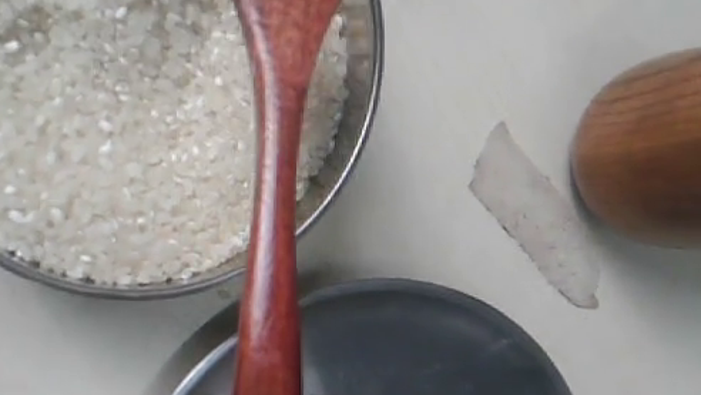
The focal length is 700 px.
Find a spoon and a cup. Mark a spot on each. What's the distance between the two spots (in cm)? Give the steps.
Spoon: pixel (272, 163), depth ≈ 11.9 cm
Cup: pixel (657, 141), depth ≈ 24.7 cm
Difference in the image plane ≈ 13.7 cm
Depth difference = 24.7 - 11.9 = 12.8 cm
Total distance = √(difference in the image plane² + depth difference²) = √(13.7² + 12.8²) = 18.7 cm
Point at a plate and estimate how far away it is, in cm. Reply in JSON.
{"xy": [429, 378], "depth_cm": 28.4}
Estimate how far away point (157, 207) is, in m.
0.19
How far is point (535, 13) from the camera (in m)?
0.29
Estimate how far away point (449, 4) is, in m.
0.28
